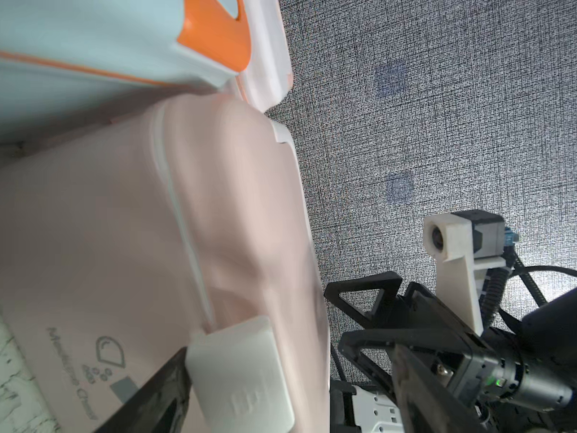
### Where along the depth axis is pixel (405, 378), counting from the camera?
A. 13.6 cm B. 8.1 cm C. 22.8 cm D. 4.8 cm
B

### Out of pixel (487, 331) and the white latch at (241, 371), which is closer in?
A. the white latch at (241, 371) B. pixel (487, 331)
A

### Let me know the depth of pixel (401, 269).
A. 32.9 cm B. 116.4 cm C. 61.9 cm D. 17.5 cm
C

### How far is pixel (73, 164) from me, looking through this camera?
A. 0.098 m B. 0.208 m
A

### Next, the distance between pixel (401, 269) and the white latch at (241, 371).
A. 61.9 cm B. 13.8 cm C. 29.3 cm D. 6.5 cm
A

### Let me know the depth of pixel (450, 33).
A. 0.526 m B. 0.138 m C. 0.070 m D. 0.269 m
A

